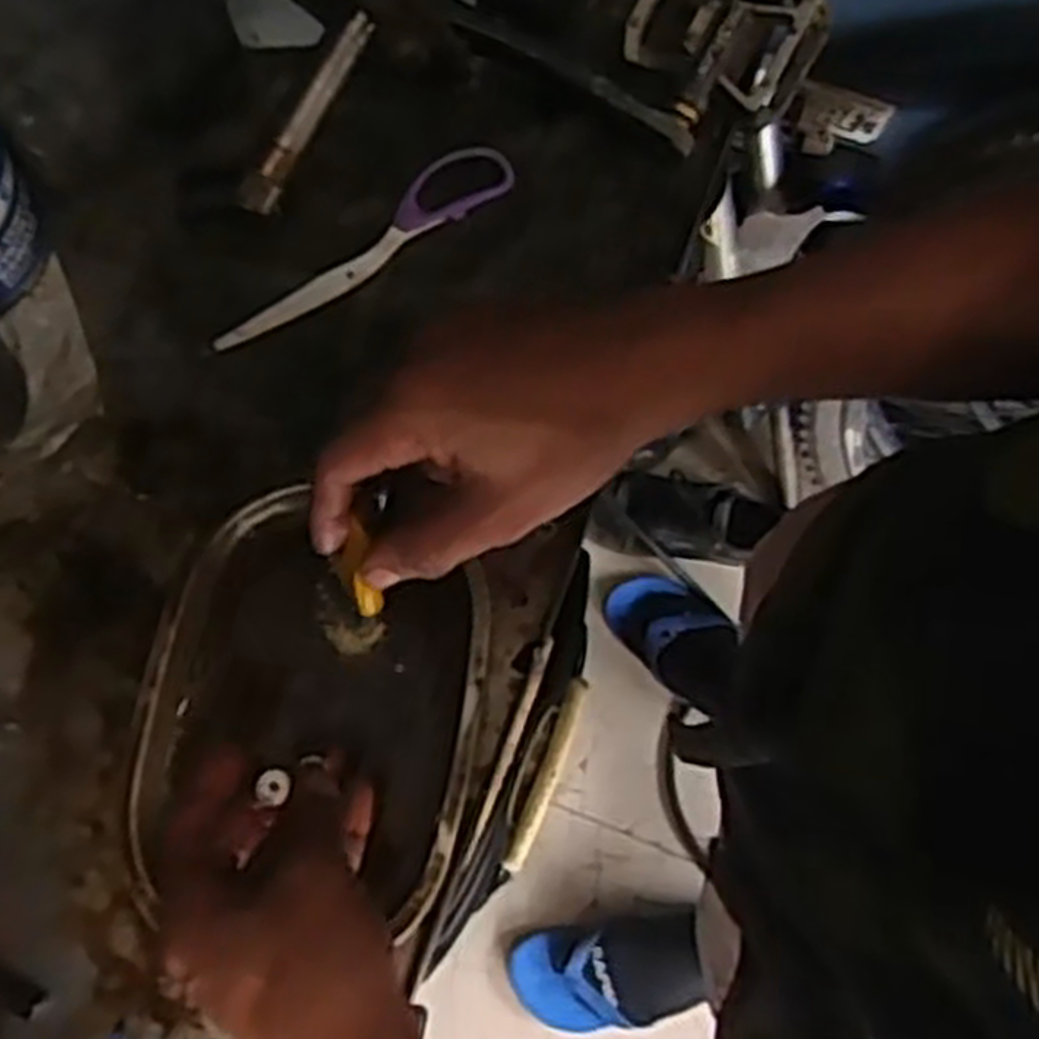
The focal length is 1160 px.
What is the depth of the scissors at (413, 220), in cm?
63.9
